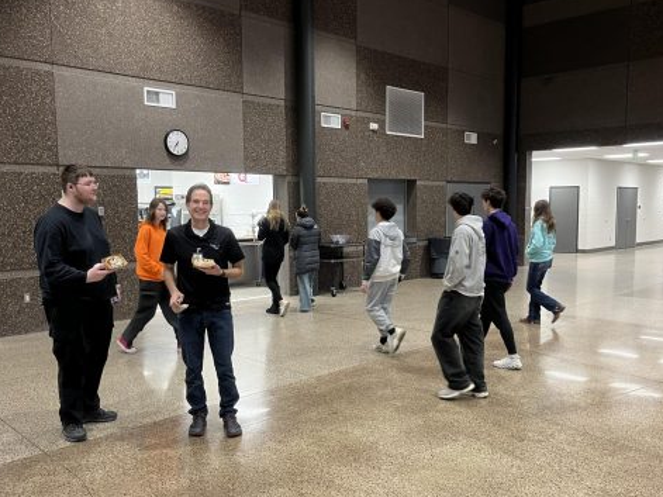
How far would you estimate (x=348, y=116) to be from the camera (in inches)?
420

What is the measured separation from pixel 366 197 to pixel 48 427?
774 cm

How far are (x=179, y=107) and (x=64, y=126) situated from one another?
5.18 ft

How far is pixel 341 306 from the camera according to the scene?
9.00m

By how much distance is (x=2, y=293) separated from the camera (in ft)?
23.4

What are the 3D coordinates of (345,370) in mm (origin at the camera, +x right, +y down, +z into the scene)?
(125, 1078, 5448)

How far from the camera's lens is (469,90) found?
1297 centimetres

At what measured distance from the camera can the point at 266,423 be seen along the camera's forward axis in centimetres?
413

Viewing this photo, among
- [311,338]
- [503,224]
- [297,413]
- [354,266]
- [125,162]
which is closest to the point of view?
[297,413]

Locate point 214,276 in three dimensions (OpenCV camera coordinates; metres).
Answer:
(-0.72, 0.17, 3.85)

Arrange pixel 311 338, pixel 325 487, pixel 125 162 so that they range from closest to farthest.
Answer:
1. pixel 325 487
2. pixel 311 338
3. pixel 125 162

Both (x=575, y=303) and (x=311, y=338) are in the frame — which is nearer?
(x=311, y=338)

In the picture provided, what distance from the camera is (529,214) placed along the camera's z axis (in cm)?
1436

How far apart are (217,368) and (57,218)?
1311mm

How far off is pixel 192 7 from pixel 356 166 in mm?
3697

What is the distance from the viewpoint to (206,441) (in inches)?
151

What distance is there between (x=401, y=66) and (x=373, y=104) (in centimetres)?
104

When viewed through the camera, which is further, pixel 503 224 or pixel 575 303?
pixel 575 303

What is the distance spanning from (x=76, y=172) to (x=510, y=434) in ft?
10.2

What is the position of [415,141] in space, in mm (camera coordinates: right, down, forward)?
(1610, -2027, 11939)

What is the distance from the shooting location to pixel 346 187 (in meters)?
10.8

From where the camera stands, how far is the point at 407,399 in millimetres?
4629
